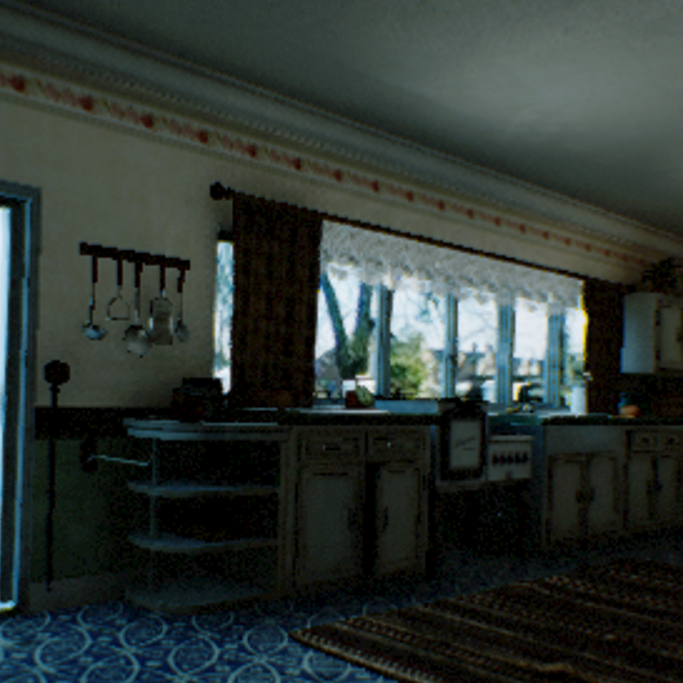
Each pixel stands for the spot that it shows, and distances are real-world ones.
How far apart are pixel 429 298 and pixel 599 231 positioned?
72.1 metres

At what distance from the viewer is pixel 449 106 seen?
18.3 feet

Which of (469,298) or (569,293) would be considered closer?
(569,293)

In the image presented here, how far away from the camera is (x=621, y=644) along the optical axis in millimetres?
3995

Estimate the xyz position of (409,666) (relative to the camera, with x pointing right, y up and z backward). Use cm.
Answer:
(29, -147, -357)

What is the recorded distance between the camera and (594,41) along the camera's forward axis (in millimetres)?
4615

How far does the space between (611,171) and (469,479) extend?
303cm

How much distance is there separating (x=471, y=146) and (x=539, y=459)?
252 cm

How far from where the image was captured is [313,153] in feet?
18.9

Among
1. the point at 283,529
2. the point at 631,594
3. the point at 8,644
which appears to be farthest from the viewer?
the point at 631,594

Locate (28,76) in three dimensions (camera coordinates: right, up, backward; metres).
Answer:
(-1.69, 1.41, -4.24)

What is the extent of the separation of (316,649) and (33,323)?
224cm

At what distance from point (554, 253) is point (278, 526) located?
4702 mm

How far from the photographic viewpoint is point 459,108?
5.64 meters

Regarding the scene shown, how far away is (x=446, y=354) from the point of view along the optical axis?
7.02m

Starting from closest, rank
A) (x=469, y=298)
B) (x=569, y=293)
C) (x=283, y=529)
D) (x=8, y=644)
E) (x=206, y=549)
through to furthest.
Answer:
(x=8, y=644), (x=206, y=549), (x=283, y=529), (x=569, y=293), (x=469, y=298)

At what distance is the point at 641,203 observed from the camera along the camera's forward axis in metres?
8.24

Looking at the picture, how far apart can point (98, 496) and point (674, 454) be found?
5.99 m

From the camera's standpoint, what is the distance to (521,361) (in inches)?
3147

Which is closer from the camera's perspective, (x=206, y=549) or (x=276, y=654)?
(x=276, y=654)

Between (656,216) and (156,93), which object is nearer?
(156,93)

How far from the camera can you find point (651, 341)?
8.64m

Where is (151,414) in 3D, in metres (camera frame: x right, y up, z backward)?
(-1.11, -0.43, -4.50)
